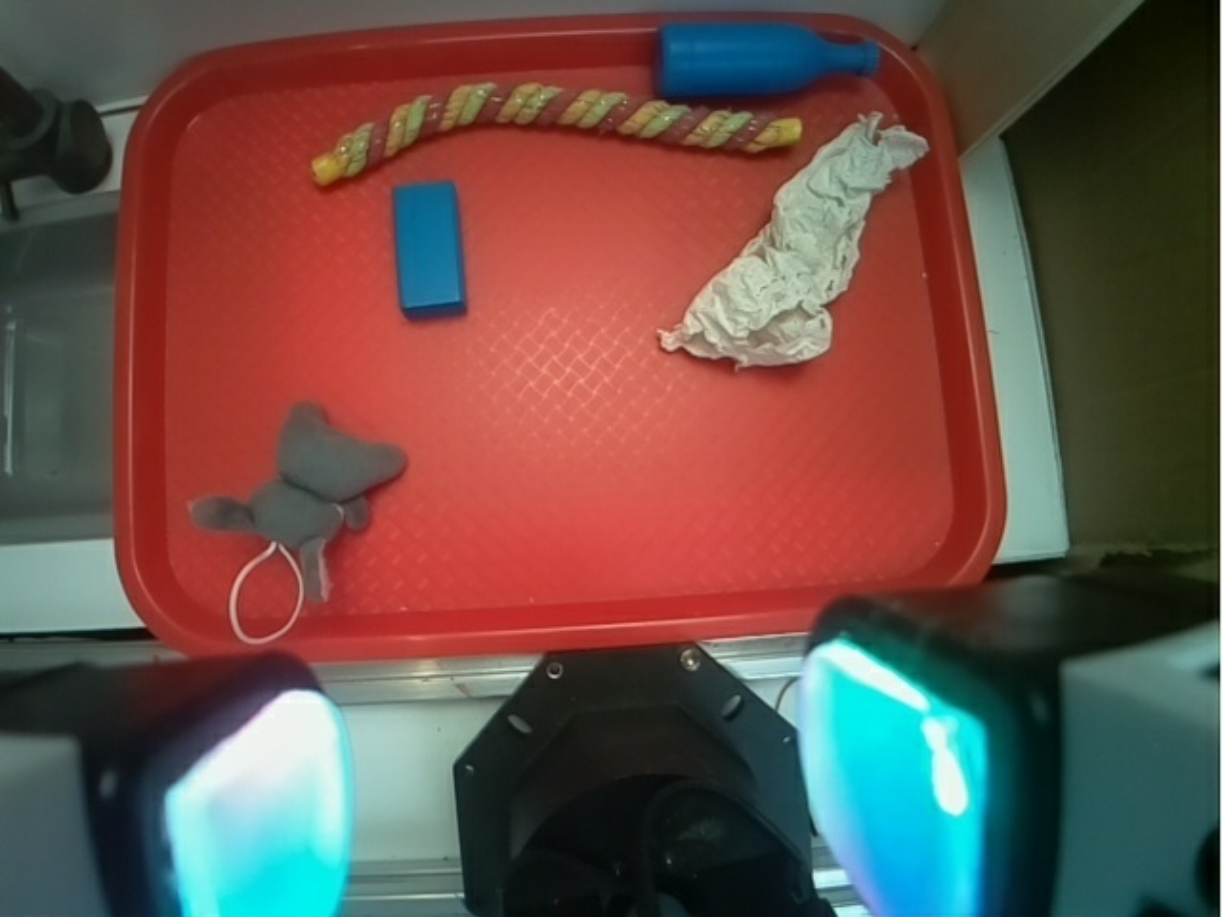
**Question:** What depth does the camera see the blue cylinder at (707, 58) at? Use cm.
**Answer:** ~27.6 centimeters

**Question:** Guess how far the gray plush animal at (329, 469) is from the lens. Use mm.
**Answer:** ~261 millimeters

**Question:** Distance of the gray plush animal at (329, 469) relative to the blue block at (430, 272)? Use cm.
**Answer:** ~9.7 centimeters

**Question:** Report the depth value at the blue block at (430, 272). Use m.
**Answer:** ~0.279 meters

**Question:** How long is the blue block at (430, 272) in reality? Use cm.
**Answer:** ~6.2 centimeters

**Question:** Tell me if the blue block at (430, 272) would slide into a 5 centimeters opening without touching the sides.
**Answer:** yes

